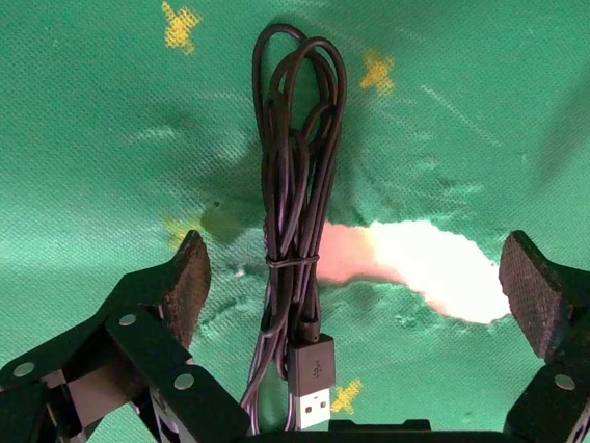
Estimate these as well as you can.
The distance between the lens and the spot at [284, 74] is 5.7 in.
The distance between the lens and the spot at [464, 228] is 6.6 in.
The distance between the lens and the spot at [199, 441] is 2.9 in.
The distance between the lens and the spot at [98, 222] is 6.1 in.
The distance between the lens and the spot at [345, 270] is 6.6 in.
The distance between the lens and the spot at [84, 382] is 3.8 in.
